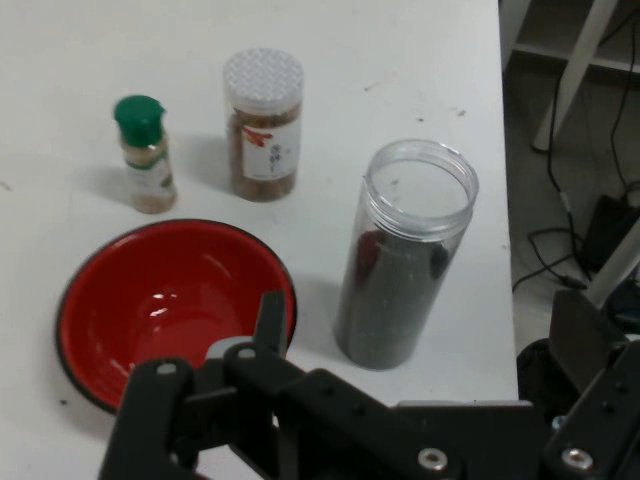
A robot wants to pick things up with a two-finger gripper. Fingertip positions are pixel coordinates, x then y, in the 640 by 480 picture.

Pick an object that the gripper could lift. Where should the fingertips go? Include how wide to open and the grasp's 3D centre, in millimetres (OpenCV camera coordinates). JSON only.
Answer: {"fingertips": [[105, 145], [182, 133]], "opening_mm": 59, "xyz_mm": [-139, -79, 482]}

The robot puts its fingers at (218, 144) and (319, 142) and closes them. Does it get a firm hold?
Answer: No

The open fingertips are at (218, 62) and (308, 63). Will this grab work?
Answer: No

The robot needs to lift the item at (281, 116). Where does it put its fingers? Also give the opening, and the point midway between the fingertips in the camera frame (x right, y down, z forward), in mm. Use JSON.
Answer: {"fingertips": [[211, 102], [314, 104]], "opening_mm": 83, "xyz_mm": [-46, -111, 494]}

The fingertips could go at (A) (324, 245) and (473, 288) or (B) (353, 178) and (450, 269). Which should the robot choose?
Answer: B

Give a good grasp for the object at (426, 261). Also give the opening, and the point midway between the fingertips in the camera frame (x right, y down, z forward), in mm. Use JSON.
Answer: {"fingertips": [[344, 196], [483, 234]], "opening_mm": 84, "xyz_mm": [54, -14, 356]}

